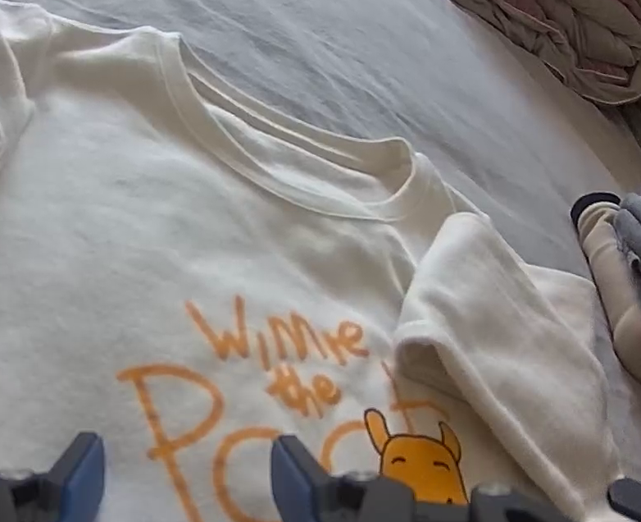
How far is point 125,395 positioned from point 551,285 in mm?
258

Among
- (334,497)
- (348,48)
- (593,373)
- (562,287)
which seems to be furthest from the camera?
(348,48)

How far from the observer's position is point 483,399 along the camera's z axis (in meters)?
0.24

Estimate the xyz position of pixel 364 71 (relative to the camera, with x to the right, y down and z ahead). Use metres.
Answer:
(0.037, -0.142, 0.450)

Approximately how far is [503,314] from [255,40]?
0.23 metres

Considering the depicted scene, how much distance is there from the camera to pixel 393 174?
0.34 metres

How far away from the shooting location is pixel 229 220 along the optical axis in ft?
0.80

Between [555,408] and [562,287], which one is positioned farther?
[562,287]

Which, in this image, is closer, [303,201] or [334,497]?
[334,497]

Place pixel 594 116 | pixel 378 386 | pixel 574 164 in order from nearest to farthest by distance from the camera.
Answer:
1. pixel 378 386
2. pixel 574 164
3. pixel 594 116

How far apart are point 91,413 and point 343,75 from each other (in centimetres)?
32.7

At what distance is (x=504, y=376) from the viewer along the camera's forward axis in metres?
0.26

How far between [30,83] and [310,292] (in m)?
0.14

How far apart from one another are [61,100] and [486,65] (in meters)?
0.58

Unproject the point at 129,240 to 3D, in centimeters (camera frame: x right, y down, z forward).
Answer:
(-6.6, -0.8, 20.6)

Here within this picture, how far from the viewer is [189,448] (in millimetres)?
171

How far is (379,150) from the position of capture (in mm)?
347

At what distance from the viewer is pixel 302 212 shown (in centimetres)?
27.2

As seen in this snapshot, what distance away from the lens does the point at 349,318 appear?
251 mm

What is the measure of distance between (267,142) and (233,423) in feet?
0.52

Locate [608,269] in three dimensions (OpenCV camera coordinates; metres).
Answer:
(0.230, 0.003, 0.447)

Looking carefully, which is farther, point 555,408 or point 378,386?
point 555,408

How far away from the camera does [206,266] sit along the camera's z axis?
220mm
